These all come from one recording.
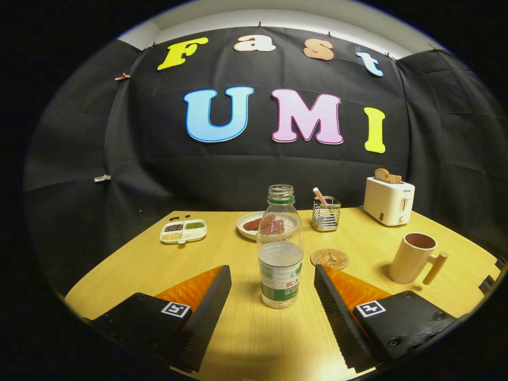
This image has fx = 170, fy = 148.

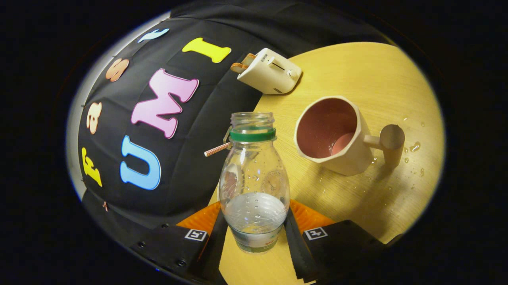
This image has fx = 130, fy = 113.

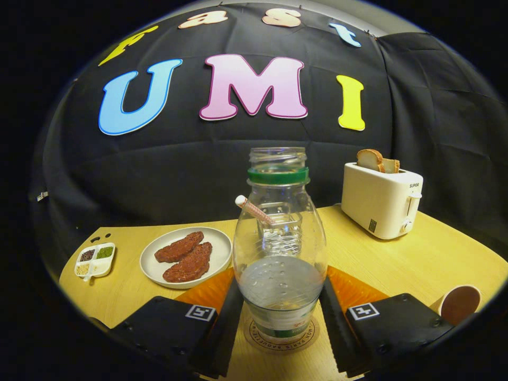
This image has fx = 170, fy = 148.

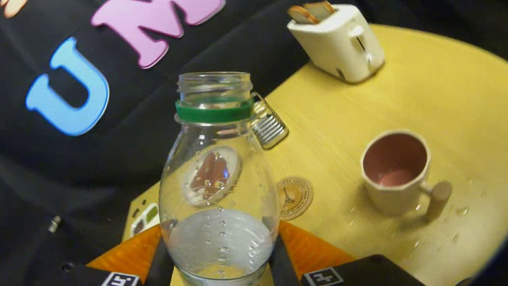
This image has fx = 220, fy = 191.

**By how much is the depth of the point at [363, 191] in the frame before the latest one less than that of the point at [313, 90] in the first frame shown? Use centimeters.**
36

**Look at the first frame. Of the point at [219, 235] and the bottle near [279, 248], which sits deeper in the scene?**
point at [219, 235]

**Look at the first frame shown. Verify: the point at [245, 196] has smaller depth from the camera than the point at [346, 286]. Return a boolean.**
false

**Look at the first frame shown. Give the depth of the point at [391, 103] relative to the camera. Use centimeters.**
73

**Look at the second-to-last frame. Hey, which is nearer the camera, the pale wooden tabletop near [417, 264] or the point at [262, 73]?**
pale wooden tabletop near [417, 264]

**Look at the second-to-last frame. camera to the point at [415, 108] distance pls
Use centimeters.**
53

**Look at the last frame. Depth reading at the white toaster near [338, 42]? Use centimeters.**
37

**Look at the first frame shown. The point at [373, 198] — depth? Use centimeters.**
56

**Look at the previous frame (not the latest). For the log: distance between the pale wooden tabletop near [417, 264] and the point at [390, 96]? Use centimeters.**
103

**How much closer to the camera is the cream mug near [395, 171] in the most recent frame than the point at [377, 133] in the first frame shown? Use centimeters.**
50

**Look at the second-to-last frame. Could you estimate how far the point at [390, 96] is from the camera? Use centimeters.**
62

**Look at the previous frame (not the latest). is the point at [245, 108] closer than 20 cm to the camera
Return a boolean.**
false

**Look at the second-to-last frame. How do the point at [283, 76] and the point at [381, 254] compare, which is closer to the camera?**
point at [381, 254]

